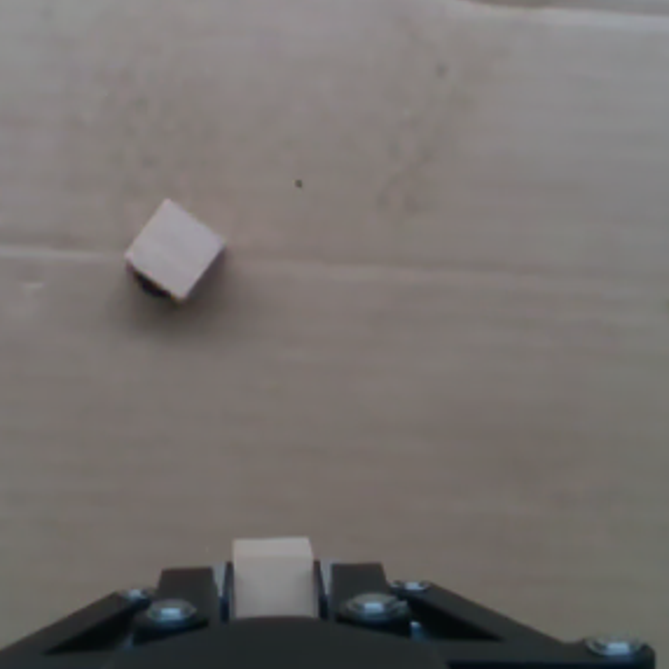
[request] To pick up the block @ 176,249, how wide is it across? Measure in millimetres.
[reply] 20 mm
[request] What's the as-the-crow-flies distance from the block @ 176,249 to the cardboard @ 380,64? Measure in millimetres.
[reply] 81 mm
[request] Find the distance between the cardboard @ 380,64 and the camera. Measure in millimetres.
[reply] 300 mm
